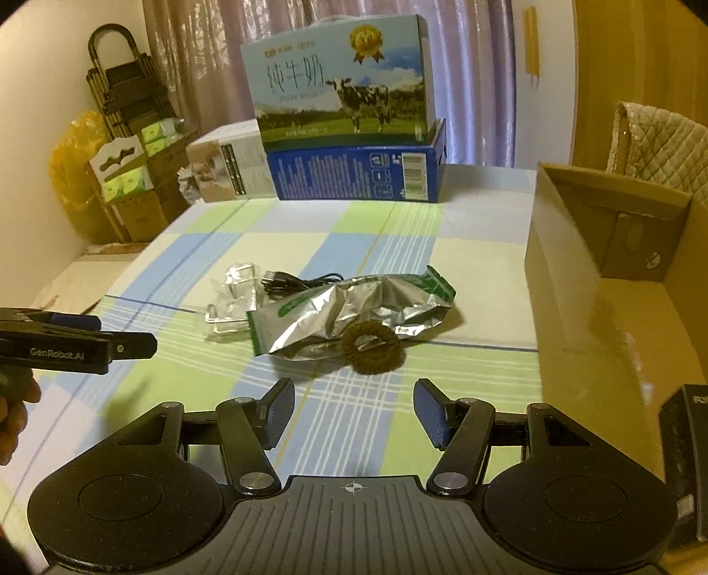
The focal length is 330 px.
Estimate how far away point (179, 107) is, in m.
1.52
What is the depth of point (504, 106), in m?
1.08
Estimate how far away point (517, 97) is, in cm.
99.5
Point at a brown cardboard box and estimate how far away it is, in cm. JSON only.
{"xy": [618, 250], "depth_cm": 28.3}
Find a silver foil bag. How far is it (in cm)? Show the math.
Pixel: (303, 326)
Edges: (251, 339), (454, 290)
Apparent size = sqrt((454 - 251)**2 + (339 - 290)**2) = 209 px
Actual size ~ 18.5 cm
Depth = focal length * actual size / apparent size = 330 * 18.5 / 209 = 29.2 cm
